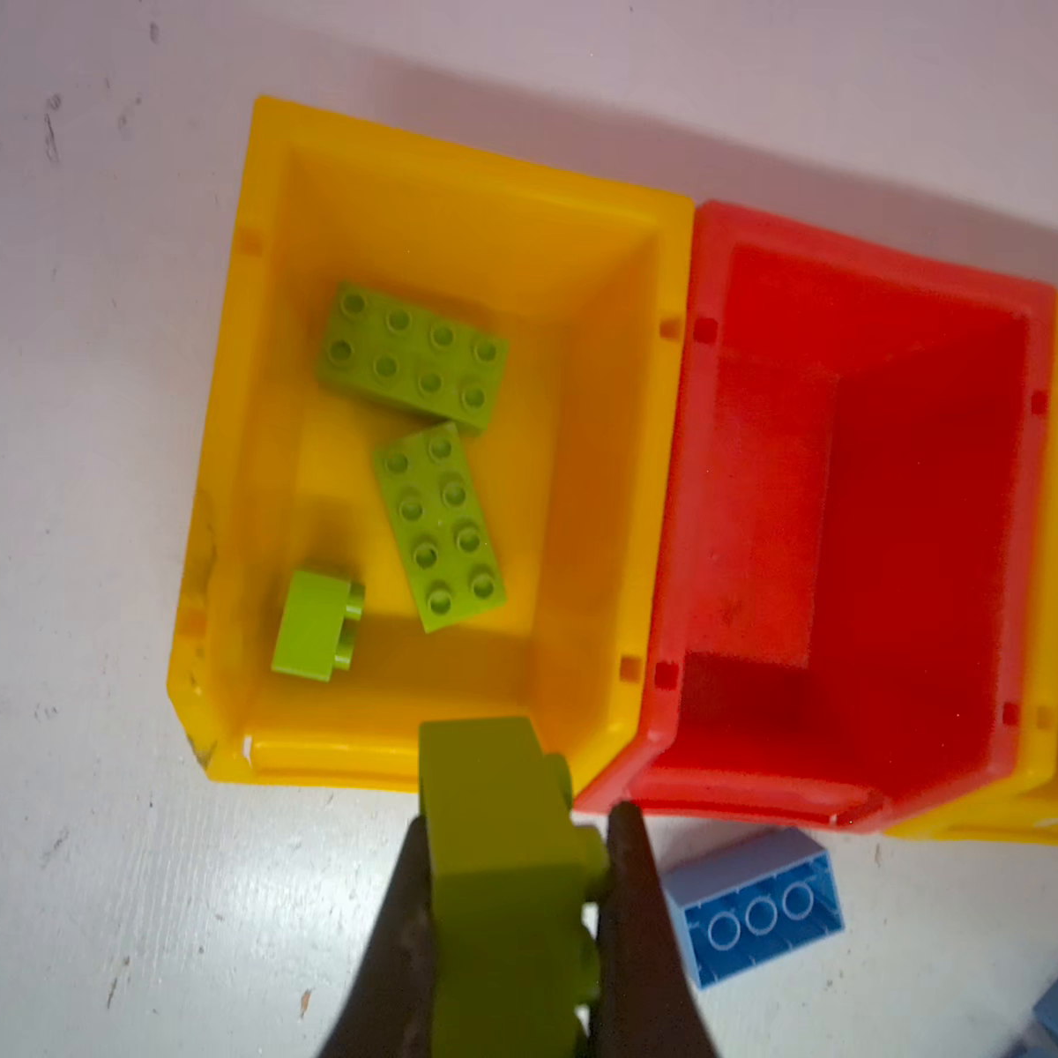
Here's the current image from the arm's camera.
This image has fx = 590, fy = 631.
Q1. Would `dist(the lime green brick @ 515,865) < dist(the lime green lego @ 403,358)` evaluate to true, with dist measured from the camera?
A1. yes

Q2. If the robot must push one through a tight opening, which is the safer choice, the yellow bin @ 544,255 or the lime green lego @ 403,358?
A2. the lime green lego

